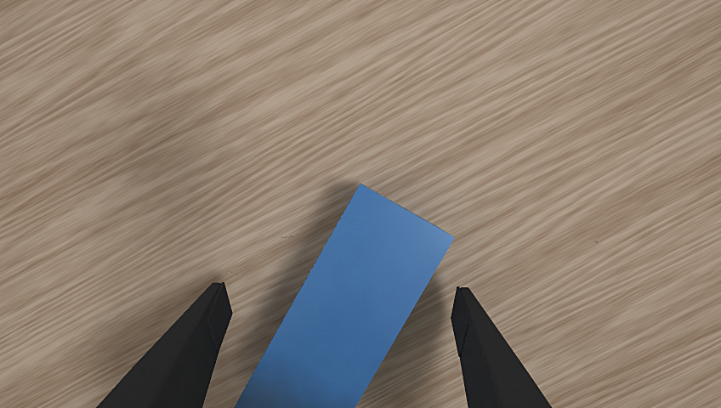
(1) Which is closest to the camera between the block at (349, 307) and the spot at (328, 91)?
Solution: The block at (349, 307).
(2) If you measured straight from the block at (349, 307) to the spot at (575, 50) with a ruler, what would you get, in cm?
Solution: ~13.5 centimetres.
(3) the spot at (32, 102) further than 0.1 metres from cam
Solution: Yes.
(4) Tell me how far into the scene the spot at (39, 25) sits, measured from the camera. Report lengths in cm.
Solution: ~15.9 centimetres.
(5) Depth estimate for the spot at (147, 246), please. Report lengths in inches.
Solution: ~6.5 inches.
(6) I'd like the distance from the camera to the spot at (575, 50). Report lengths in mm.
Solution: ~160 millimetres.
